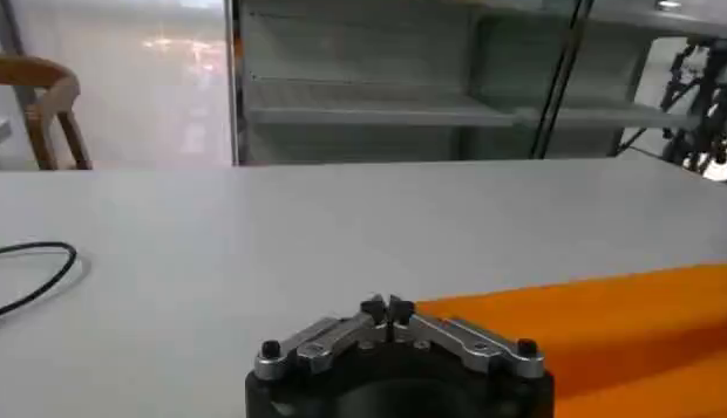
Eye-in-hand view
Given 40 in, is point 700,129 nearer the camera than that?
Nope
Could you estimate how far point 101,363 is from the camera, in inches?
Close to 9.5 in.
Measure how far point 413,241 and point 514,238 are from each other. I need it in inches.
They're about 4.8 in apart.
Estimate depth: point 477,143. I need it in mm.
Depth: 1572 mm.
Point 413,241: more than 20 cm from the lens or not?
Yep
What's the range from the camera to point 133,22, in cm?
Depth: 135.0 cm.
